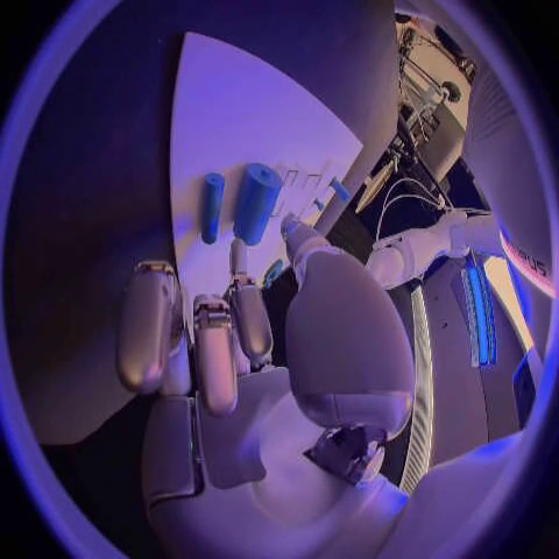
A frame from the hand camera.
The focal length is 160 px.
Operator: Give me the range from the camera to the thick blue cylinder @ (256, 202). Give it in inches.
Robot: around 4.9 in
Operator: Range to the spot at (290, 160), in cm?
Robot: around 15.7 cm
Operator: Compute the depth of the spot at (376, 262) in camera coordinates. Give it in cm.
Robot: around 34.8 cm
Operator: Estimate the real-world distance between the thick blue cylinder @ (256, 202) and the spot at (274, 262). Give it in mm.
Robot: around 268 mm
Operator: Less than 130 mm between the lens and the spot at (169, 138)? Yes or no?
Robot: yes
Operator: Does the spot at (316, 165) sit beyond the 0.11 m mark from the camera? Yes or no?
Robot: yes
